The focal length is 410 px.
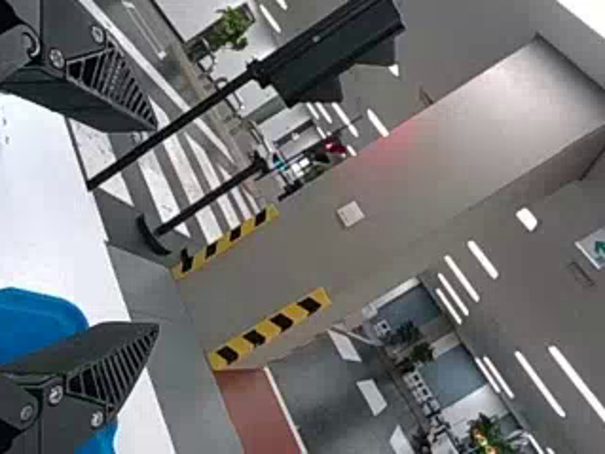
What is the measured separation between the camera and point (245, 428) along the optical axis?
8.092 ft

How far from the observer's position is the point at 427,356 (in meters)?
11.319

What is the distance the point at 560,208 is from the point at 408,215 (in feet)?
6.123

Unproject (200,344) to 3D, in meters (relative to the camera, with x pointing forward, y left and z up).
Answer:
(2.461, 0.614, -0.703)

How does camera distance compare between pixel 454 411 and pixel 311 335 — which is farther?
pixel 454 411

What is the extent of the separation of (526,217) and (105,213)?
373.5 centimetres

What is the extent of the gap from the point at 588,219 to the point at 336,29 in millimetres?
2459

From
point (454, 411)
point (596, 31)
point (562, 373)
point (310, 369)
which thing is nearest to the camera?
point (596, 31)

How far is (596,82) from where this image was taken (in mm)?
2270

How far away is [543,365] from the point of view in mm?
6812

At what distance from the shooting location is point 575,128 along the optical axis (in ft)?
7.310

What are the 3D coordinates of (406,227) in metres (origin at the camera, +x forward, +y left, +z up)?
(2.332, -0.588, 0.001)

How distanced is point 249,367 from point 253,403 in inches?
9.18

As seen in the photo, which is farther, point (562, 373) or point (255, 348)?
point (562, 373)

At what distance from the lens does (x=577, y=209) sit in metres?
3.197

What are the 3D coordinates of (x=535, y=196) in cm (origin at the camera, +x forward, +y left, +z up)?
(275.2, -156.1, 20.4)

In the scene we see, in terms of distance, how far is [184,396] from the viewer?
6.594 feet

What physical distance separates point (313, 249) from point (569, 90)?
5.604ft

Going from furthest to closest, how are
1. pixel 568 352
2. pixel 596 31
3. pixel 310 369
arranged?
pixel 568 352 > pixel 310 369 > pixel 596 31

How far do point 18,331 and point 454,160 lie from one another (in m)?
2.373

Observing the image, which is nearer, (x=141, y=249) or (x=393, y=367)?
(x=141, y=249)

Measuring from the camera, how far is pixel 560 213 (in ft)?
11.360

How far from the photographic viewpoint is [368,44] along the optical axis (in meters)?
2.052
